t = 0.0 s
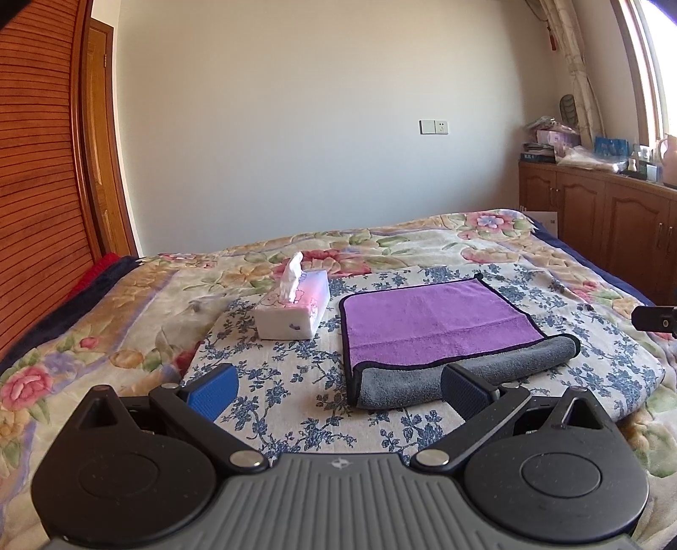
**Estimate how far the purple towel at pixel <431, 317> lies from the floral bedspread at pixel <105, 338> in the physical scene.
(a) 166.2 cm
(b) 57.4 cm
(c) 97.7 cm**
b

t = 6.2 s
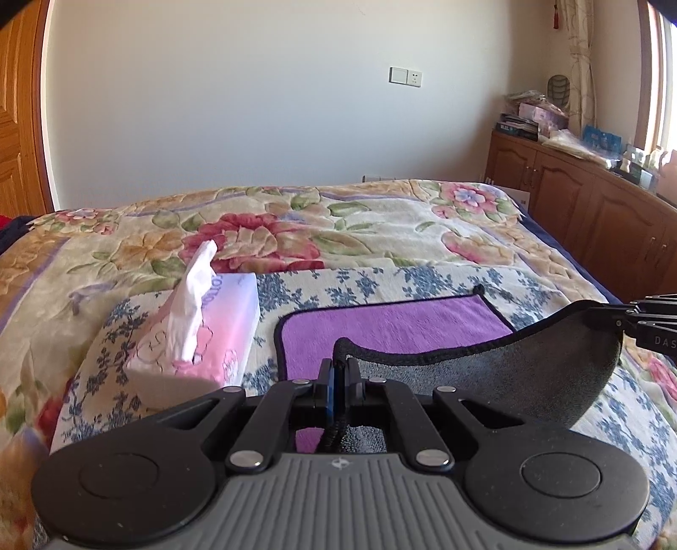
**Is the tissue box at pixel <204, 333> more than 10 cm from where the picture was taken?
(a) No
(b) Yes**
b

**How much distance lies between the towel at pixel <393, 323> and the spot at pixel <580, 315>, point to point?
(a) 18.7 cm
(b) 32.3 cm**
a

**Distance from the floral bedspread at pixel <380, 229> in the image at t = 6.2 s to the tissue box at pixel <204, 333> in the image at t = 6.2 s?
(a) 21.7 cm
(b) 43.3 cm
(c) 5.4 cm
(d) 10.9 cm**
b

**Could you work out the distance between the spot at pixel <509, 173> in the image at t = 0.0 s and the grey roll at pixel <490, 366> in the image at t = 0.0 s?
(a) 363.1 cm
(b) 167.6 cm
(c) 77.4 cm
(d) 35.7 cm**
b

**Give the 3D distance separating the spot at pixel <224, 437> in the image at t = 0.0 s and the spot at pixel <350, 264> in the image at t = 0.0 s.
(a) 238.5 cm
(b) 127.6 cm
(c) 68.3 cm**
c

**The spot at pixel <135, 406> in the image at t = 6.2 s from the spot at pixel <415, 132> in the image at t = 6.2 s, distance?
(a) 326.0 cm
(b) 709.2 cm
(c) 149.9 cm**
c

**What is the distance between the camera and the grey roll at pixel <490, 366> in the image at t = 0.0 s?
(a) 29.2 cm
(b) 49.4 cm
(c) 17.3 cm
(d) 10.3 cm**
a

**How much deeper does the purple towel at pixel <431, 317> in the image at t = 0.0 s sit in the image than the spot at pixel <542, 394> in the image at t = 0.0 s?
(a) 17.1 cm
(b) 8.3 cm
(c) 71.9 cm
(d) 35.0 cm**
a

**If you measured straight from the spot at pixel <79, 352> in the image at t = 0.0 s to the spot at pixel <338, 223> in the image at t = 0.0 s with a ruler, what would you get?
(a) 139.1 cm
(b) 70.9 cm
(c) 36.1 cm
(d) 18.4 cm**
a

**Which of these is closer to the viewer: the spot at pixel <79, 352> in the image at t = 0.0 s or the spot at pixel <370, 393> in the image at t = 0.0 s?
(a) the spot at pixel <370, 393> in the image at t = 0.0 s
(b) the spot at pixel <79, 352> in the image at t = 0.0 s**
a

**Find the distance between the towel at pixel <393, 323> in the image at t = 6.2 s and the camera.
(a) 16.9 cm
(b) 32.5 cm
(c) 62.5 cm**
b

